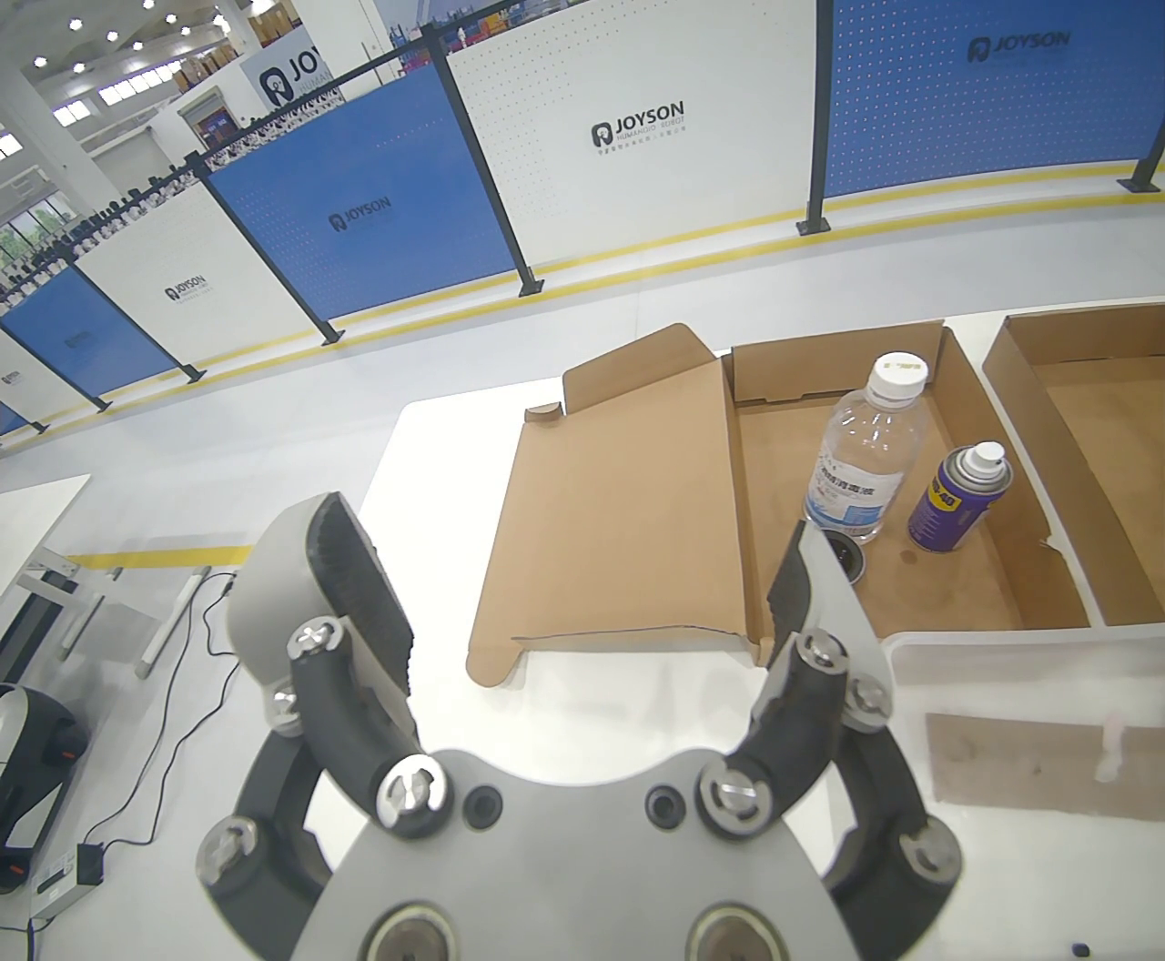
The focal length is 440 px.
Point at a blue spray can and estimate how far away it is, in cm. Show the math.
Position in the image: (957, 498)
Endpoints: (935, 475), (983, 516)
Apparent size = sqrt((983 - 935)^2 + (516 - 475)^2) = 63 px
Actual size: about 4.4 cm
Depth = focal length * actual size / apparent size = 440 * 4.4 / 63 = 30.7 cm
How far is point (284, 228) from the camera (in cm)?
237.7
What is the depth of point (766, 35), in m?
1.534
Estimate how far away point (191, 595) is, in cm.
172.8
